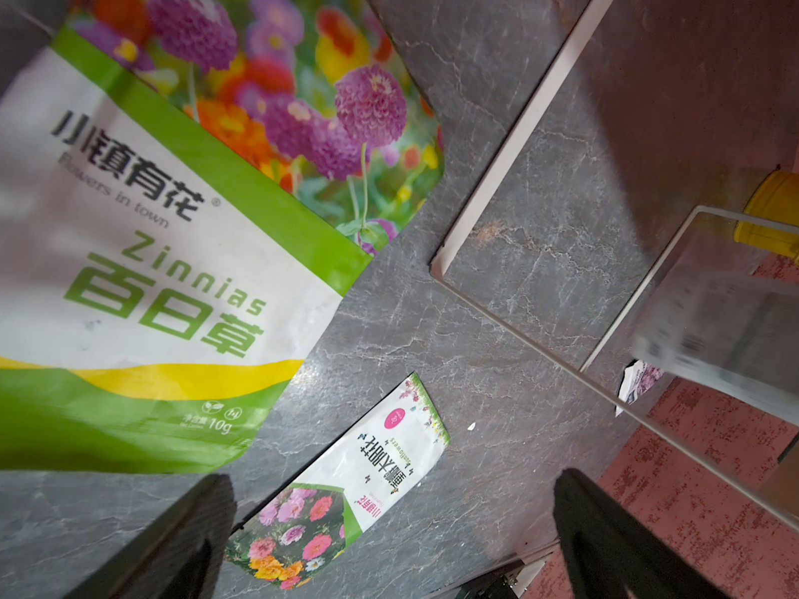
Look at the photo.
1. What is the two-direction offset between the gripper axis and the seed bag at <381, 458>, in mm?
8 millimetres left, 110 millimetres down
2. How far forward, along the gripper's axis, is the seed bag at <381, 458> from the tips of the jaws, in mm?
98 millimetres
